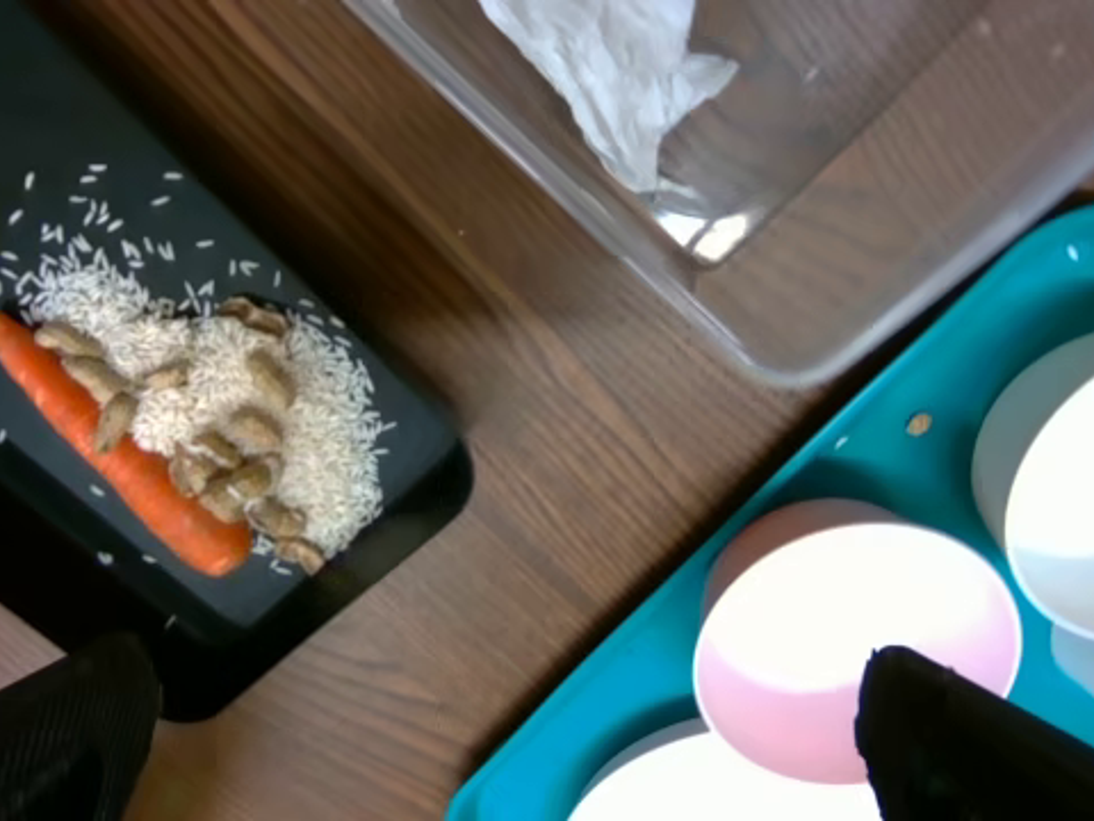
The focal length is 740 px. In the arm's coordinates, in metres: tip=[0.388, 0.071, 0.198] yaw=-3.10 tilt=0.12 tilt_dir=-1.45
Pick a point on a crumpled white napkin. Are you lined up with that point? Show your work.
Crumpled white napkin: pixel (611, 83)
Where the gripper would land: (515, 329)
Gap right in the picture ~ 0.028 m
Gap up in the picture ~ 0.084 m
Picture right, in the arm's axes = (cos(yaw), sin(yaw)) = (cos(-3.10), sin(-3.10)) = (-0.999, -0.042)
Picture up, in the arm's axes = (-sin(yaw), cos(yaw)) = (0.042, -0.999)
Move = gap right * picture right + gap up * picture up = 0.028 * (-0.999, -0.042) + 0.084 * (0.042, -0.999) = (-0.024, -0.085) m
Target = tip + move = (0.388, 0.071) + (-0.024, -0.085) = (0.364, -0.014) m
Length of the move = sqrt((-0.024)**2 + (-0.085)**2) = 0.088 m
Lined up (within 0.02 m)? 0.088 >= 0.02, so no
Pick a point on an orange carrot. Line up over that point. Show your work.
Orange carrot: pixel (169, 496)
Where the gripper would land: (515, 329)
Gap right in the picture ~ -0.132 m
Gap up in the picture ~ -0.062 m
Picture right, in the arm's axes = (cos(yaw), sin(yaw)) = (cos(-3.10), sin(-3.10)) = (-0.999, -0.042)
Picture up, in the arm's axes = (-sin(yaw), cos(yaw)) = (0.042, -0.999)
Move = gap right * picture right + gap up * picture up = -0.132 * (-0.999, -0.042) + (-0.062) * (0.042, -0.999) = (0.129, 0.067) m
Target = tip + move = (0.388, 0.071) + (0.129, 0.067) = (0.517, 0.138) m
Length of the move = sqrt(0.129**2 + 0.067**2) = 0.145 m
Lined up already (within 0.02 m)? 0.145 >= 0.02, so no
